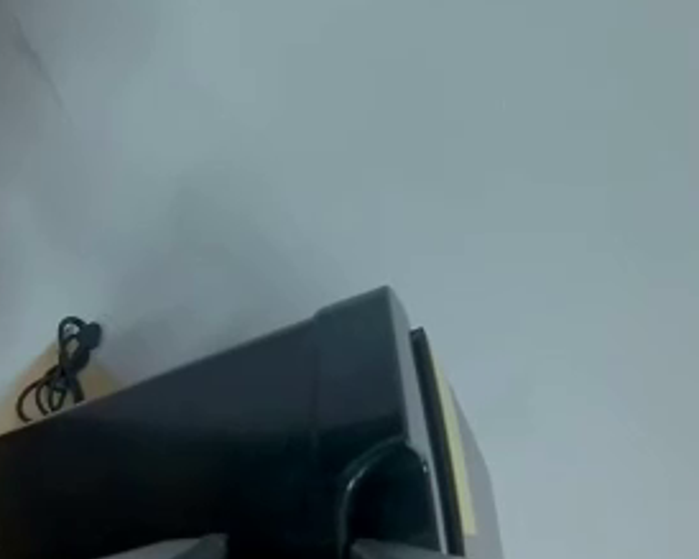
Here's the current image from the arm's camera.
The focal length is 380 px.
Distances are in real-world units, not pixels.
Judging from the image, how far is the point at (358, 67) from the point at (121, 123)? Reply in plain English.
I'd say 245mm.
How far away from the viewer does the point at (121, 123) sit? Reply in plain English.
Roughly 358mm from the viewpoint.
How far is the point at (241, 213) located from the point at (577, 555)? Reply in plain English.
Roughly 1056mm.
